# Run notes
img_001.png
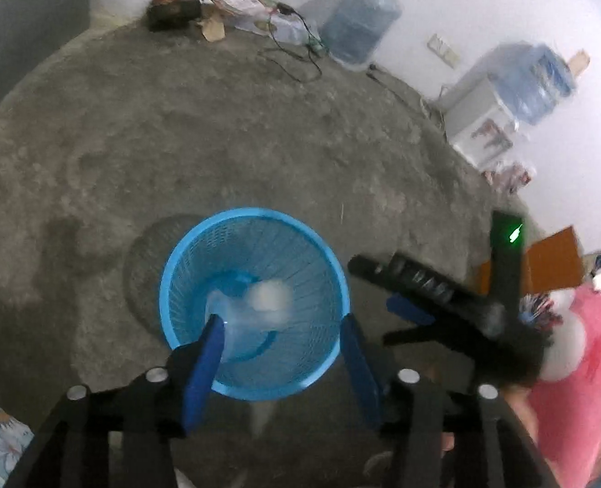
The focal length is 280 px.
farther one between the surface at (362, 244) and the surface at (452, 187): The surface at (452, 187).
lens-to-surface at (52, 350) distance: 356 mm.
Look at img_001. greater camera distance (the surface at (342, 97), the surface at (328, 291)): The surface at (342, 97).
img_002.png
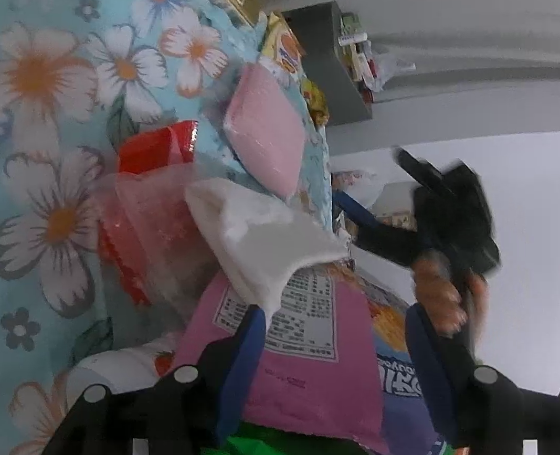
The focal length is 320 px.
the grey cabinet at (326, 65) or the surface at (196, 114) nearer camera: The surface at (196, 114).
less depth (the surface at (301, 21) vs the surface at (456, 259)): The surface at (456, 259).
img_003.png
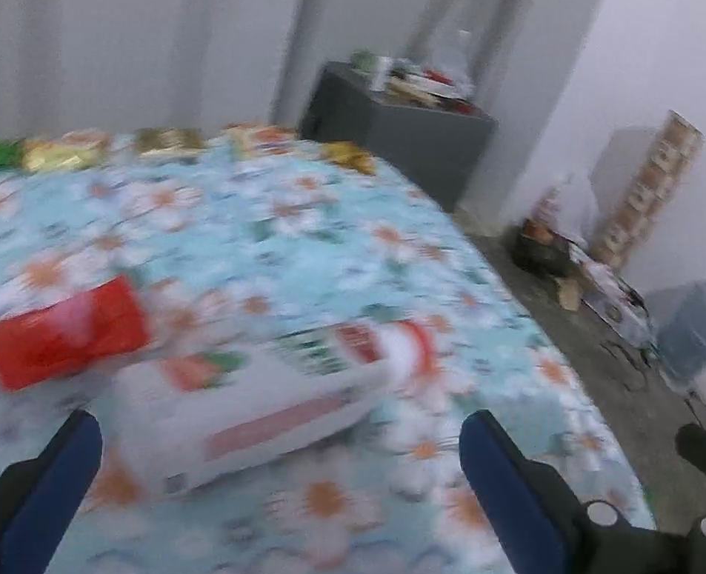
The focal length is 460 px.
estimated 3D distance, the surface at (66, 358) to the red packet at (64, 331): 16 mm.
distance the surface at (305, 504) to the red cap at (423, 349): 121 mm.
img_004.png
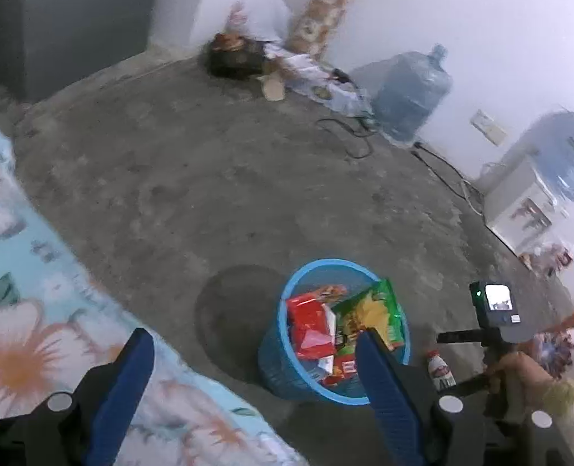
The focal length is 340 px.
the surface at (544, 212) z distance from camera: 1248 mm.
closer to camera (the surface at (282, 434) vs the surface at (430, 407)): The surface at (430, 407).
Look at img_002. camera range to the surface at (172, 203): 158 mm.
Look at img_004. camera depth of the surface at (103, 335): 140 mm.
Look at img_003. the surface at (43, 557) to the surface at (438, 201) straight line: 1622 mm.
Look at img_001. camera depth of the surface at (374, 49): 1005 mm.
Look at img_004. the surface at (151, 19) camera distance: 1044 mm.
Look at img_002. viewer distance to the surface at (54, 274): 124 mm.
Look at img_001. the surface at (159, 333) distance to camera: 469 mm.
